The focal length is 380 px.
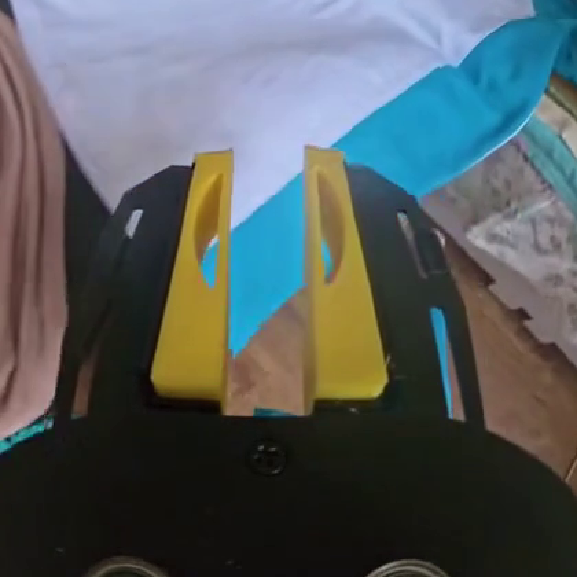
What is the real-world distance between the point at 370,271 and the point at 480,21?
51.3 cm

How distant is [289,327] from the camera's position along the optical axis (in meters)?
1.018

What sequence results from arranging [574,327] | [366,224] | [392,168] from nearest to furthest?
[366,224], [392,168], [574,327]

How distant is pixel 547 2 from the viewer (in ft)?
1.261

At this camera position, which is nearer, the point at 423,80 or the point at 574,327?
the point at 423,80

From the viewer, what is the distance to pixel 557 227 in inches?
20.30

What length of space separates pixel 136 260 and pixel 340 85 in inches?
12.43

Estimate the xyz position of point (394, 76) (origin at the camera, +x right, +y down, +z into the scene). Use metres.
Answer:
(0.118, -0.217, 0.354)

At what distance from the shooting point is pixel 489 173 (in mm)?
562

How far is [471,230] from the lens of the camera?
2.260ft

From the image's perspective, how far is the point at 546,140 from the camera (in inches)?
16.55

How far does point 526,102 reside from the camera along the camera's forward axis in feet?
1.283

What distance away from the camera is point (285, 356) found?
101.3 centimetres

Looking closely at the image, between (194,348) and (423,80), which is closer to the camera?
(194,348)

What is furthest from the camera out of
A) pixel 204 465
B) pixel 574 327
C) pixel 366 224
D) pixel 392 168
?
pixel 574 327

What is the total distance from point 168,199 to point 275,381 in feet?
3.112

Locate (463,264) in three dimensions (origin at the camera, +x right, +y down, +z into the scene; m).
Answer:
(0.482, -0.044, 1.017)

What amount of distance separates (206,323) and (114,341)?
0.059 feet

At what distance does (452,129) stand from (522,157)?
17.4cm

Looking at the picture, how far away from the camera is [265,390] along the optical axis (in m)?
1.000

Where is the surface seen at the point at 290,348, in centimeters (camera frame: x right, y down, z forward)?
(0.6, 15.5, 101.4)

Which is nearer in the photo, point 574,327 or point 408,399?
point 408,399

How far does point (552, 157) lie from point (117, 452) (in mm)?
565
